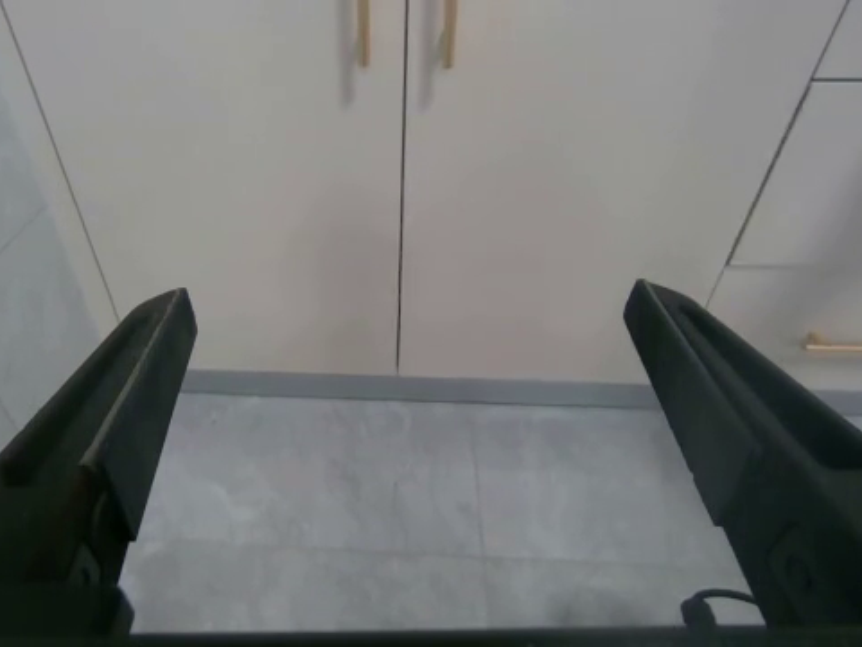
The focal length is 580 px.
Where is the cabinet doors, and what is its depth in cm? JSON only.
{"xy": [246, 164], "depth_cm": 65.1}
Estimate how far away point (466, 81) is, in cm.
58.0
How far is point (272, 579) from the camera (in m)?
0.741
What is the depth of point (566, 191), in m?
0.658
